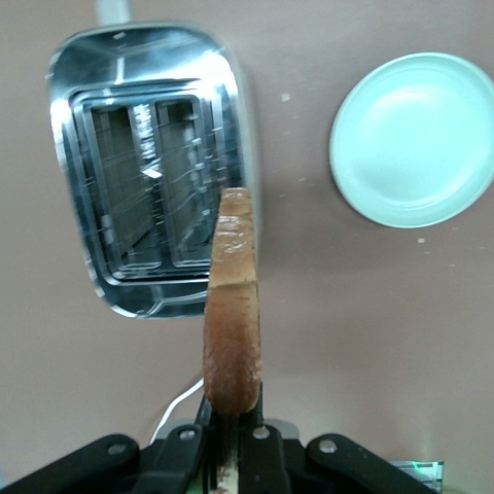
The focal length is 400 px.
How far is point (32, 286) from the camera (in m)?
0.573
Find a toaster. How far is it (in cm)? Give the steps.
Location: (147, 165)
Endpoints: (140, 25), (161, 317)
Span in the image = sqrt((161 - 140)^2 + (317 - 25)^2) = 293 px
Physical span: about 24.0 cm
Distance from the camera = focal length * physical span / span in the image = 400 * 24.0 / 293 = 32.8 cm
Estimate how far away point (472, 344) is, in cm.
57.5
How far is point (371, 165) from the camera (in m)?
0.486
